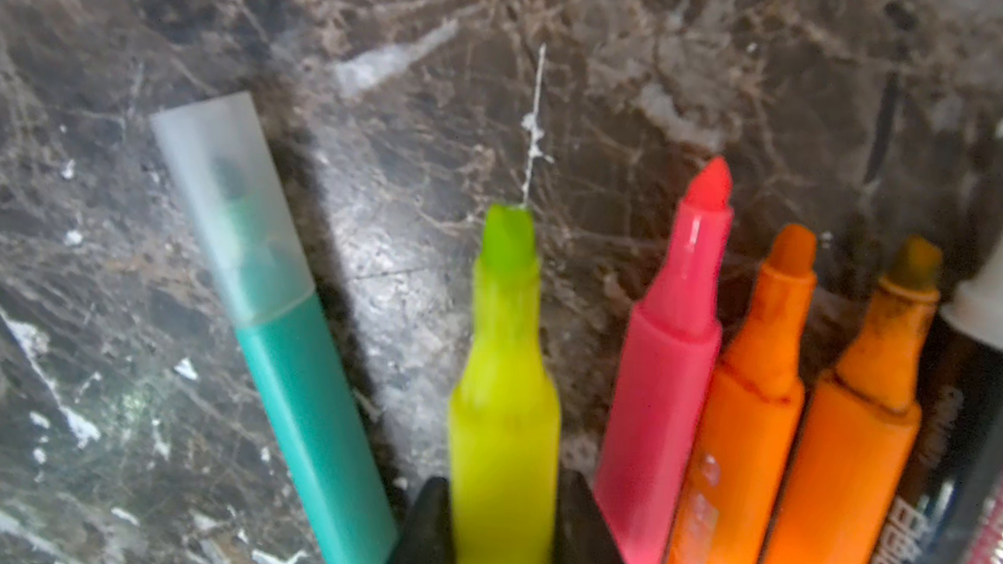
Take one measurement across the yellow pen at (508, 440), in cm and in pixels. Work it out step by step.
Actual span ~ 1.6 cm
Edges: (449, 440), (558, 440)
Span in the image = 558 - 449 = 109 px
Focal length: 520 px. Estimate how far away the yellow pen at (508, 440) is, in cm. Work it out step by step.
Depth = focal length * actual span / span in the image = 520 * 1.6 / 109 = 7.6 cm
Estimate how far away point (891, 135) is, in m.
0.083
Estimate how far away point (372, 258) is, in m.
0.099
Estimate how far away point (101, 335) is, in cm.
11.2
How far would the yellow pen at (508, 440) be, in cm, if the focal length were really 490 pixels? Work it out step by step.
Depth = focal length * actual span / span in the image = 490 * 1.6 / 109 = 7.2 cm
